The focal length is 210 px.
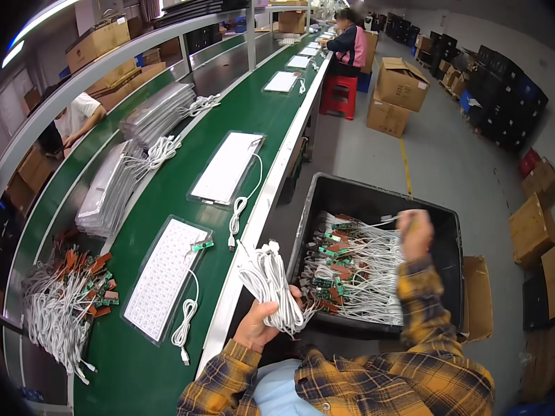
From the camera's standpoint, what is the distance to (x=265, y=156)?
26.88 inches

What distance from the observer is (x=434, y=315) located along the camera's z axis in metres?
0.287

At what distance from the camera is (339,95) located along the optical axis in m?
2.018

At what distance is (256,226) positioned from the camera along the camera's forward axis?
0.536 m

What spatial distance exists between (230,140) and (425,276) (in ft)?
2.355

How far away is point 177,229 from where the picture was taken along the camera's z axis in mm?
532

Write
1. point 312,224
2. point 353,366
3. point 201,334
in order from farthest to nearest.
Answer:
point 312,224 → point 201,334 → point 353,366

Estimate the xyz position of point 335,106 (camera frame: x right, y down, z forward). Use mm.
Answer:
(622, -1126, 2122)

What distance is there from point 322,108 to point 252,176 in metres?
1.903

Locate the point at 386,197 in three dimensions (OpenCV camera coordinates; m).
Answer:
(0.451, -0.045, 0.807)

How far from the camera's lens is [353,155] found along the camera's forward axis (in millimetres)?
1842

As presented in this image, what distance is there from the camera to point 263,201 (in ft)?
1.910

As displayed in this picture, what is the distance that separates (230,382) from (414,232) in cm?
42.6

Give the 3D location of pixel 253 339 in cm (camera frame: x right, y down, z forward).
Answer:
(-4.4, 21.9, 30.9)

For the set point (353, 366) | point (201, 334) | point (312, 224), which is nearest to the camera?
point (353, 366)

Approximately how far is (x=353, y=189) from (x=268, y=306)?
641 mm

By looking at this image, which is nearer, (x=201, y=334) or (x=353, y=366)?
(x=353, y=366)

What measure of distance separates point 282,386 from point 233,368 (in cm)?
8.9

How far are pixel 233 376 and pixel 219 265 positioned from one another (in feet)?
0.877

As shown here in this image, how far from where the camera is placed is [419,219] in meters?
0.344

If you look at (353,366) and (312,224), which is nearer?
(353,366)

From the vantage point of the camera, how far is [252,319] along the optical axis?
300mm
